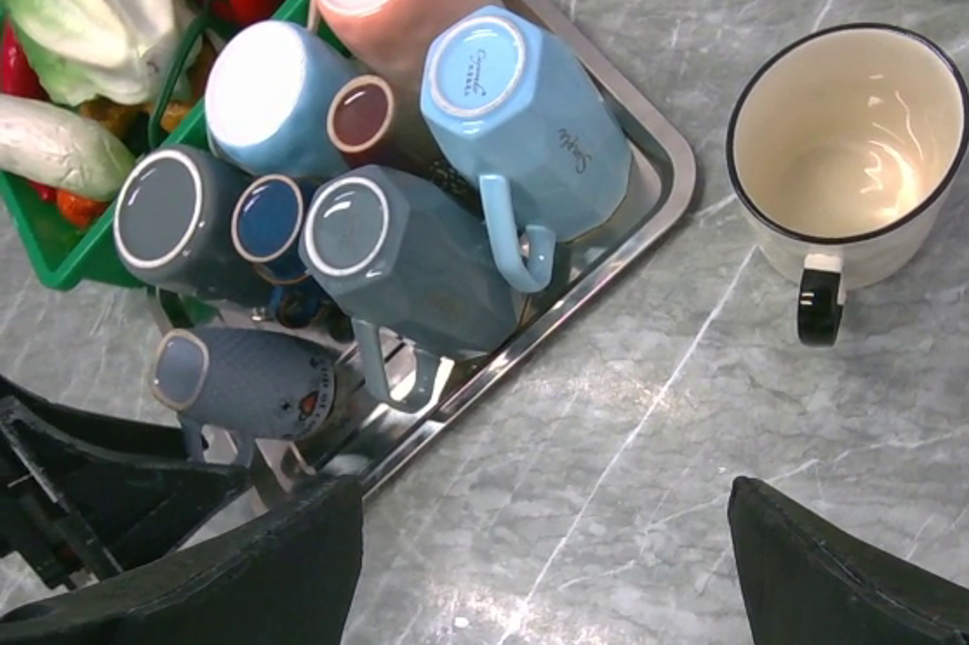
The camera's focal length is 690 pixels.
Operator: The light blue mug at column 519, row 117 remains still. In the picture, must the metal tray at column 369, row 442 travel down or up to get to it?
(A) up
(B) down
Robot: (A) up
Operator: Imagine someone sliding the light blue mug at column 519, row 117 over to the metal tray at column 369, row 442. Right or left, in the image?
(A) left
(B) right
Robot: (A) left
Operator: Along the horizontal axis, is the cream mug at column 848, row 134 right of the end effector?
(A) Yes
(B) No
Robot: (A) Yes
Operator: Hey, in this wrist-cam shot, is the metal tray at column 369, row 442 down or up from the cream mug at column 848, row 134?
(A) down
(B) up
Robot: (A) down
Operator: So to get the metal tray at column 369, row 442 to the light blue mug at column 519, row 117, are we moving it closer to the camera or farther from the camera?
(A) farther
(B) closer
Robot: (B) closer
